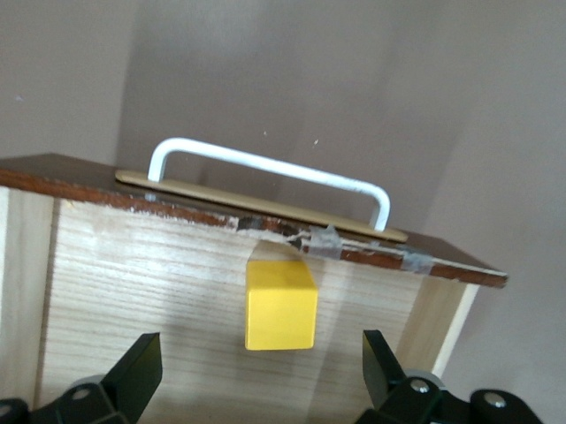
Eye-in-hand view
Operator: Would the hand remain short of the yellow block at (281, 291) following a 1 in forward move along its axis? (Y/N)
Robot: Y
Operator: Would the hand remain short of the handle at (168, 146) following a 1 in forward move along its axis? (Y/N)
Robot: Y
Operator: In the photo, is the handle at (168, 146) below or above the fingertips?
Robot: In the photo, the handle at (168, 146) is above the fingertips.
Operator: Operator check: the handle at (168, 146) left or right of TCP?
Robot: The answer is left.
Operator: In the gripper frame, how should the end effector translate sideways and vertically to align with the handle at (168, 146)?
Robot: Move the gripper 2.4 in to the left and 3.8 in up.
